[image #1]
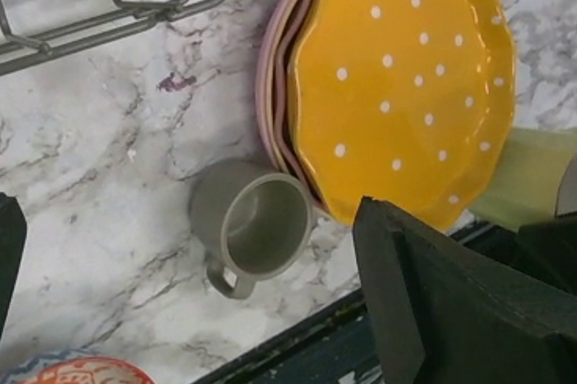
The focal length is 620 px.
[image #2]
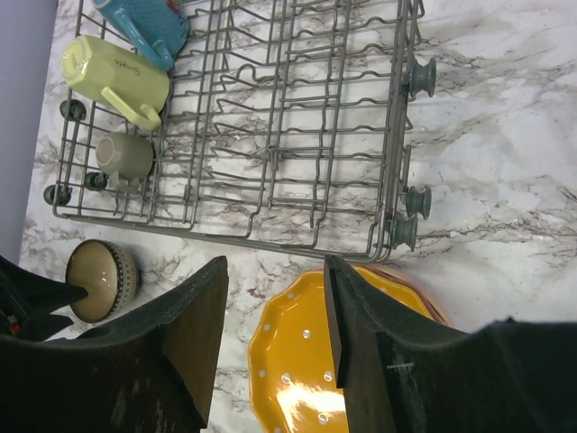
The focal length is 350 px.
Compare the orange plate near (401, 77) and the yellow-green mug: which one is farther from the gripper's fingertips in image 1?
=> yellow-green mug
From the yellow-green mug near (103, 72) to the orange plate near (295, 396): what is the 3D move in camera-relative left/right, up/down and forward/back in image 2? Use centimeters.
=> right 23.0; down 34.9; back 8.1
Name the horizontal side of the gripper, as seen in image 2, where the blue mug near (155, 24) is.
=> left
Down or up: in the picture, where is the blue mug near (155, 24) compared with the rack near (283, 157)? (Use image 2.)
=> up
